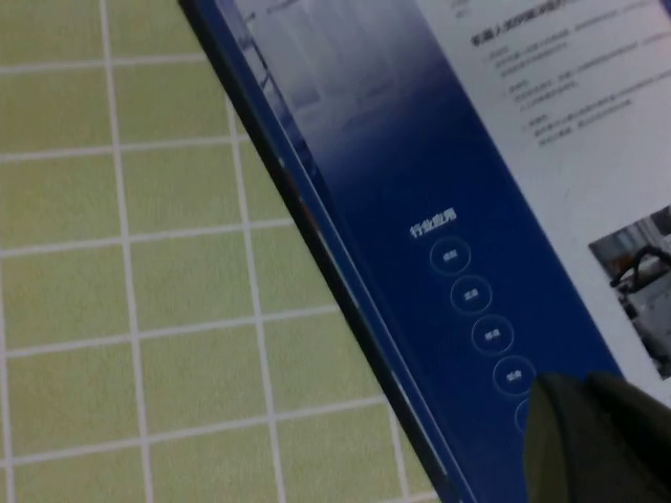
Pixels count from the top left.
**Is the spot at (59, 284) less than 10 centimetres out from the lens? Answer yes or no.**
no

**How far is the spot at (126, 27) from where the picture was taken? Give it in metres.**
about 0.330 metres

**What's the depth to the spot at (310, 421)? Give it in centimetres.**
about 31.0 centimetres

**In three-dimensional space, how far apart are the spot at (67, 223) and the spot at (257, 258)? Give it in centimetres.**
about 9.3 centimetres

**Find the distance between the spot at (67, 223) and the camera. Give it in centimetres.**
about 31.0 centimetres

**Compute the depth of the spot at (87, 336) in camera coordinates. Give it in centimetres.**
about 30.2 centimetres

